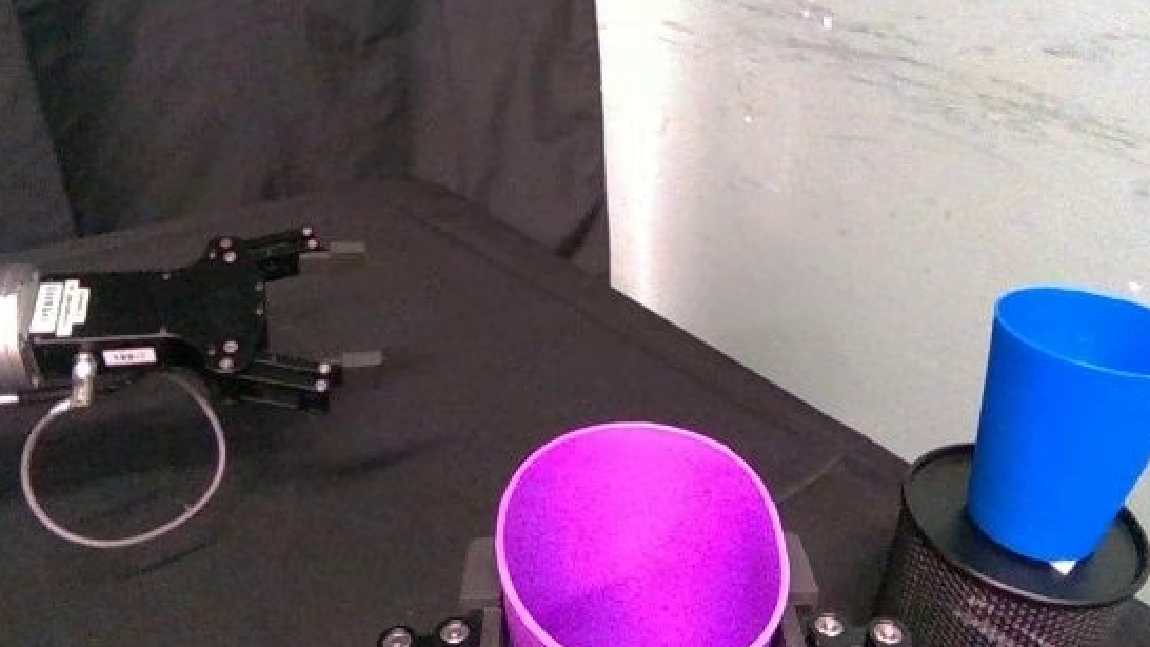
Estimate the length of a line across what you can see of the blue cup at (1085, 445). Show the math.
Real span ≈ 9.3 cm
Endpoints: (1069, 560), (1108, 297)
Span in the image = √((1108 − 1069)² + (560 − 297)²) = 266 px
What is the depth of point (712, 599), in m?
0.170
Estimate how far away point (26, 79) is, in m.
0.683
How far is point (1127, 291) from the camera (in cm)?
60.8
